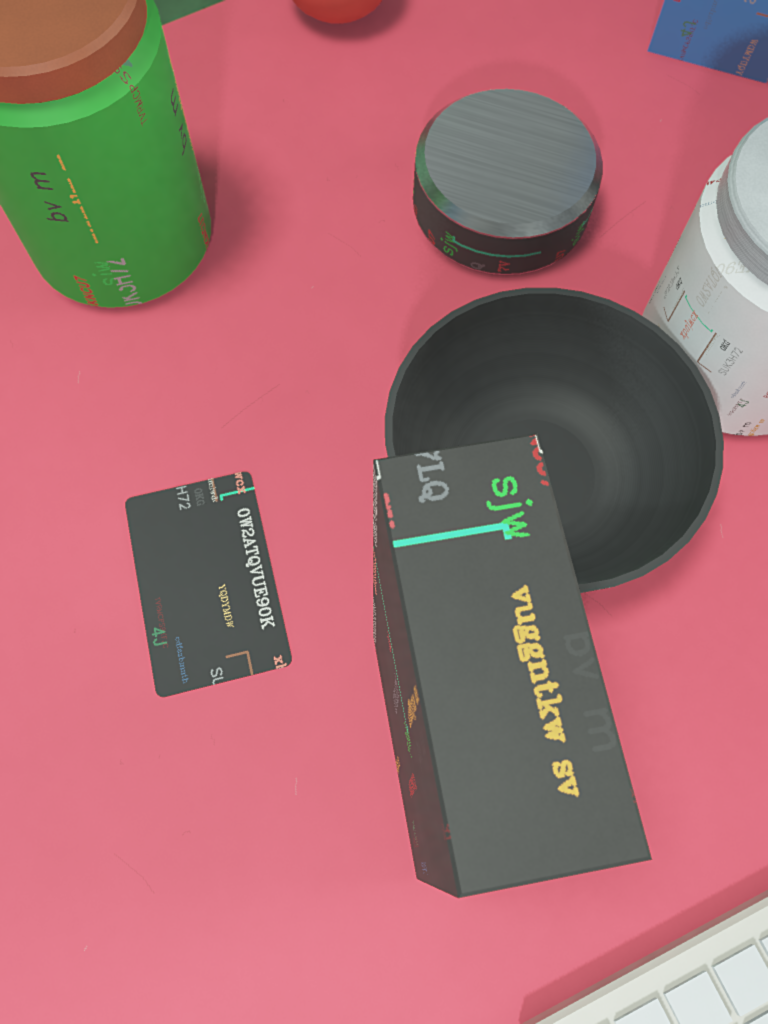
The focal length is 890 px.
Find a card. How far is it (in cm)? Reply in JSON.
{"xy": [206, 584], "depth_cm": 36.0}
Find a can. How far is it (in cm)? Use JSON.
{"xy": [505, 181], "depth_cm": 39.3}
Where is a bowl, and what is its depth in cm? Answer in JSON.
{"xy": [585, 413], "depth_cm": 38.4}
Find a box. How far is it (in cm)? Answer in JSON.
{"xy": [493, 675], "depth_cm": 17.8}
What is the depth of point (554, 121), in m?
0.406
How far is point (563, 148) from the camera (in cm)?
40.0
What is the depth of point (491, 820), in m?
0.168
